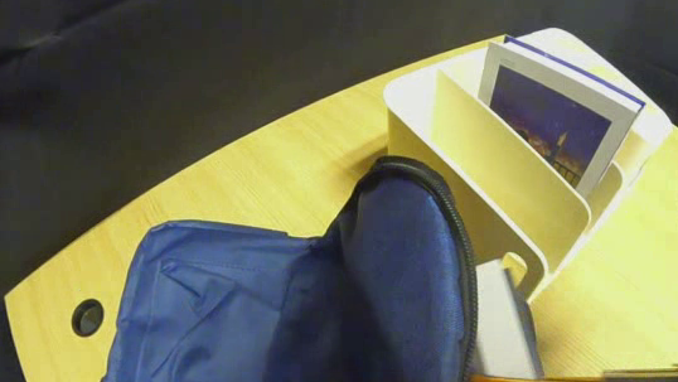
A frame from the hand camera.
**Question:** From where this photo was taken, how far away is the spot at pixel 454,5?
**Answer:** About 0.600 meters from the camera.

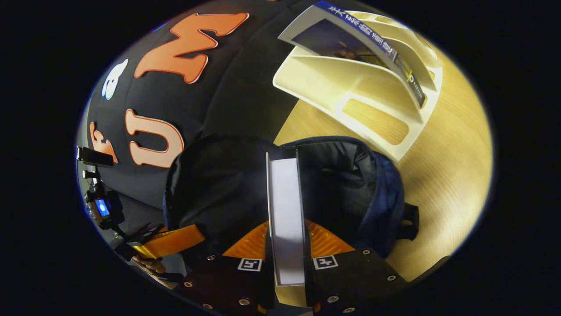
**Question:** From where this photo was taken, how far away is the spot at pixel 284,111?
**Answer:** About 0.518 meters from the camera.

